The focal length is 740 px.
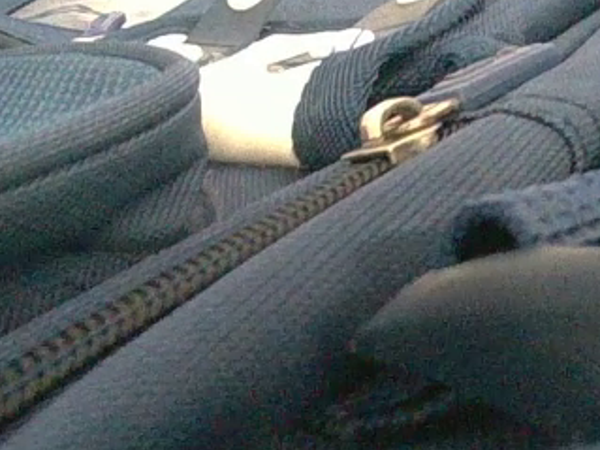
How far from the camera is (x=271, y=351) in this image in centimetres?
8.0

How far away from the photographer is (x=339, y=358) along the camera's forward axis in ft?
0.268

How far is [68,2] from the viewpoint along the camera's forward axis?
31.0cm

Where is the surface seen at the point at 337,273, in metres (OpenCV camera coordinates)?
(0.004, 0.006, 0.085)

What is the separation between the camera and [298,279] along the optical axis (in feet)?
0.278

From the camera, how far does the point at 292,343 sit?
80mm

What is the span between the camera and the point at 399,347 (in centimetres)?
7.5

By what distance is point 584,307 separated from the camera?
0.205 ft

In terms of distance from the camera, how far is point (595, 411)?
60mm

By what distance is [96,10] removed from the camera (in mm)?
302

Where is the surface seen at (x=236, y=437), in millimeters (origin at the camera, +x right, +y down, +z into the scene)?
(-7, 23, 79)
